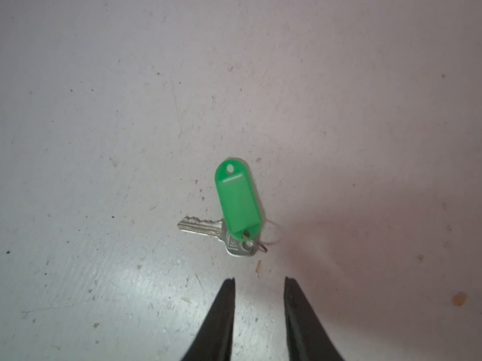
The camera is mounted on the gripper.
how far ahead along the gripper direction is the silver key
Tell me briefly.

4.7 cm from the fingertips.

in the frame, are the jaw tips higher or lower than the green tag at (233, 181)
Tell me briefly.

In the frame, the jaw tips appear lower than the green tag at (233, 181).

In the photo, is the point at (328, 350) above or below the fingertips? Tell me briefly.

In the photo, the point at (328, 350) is below the fingertips.

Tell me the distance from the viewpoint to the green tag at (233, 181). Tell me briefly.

13.8 cm, roughly.

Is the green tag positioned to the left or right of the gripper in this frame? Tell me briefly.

Left, I think.

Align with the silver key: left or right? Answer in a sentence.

Pretty sure it's left.

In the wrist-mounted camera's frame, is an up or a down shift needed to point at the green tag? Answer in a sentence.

It has to go up to point at the green tag.

